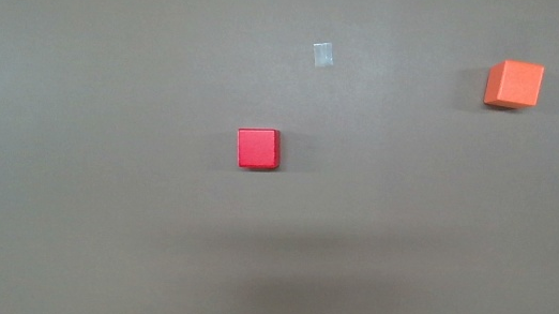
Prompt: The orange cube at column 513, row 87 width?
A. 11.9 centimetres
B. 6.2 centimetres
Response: B.

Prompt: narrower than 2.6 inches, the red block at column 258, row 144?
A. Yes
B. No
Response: A.

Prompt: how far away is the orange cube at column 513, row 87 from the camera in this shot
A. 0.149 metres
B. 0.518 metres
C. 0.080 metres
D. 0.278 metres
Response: B.

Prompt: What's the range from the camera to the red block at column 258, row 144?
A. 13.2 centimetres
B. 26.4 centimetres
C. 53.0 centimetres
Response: C.

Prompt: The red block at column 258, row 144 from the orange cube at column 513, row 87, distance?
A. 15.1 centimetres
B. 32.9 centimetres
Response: B.

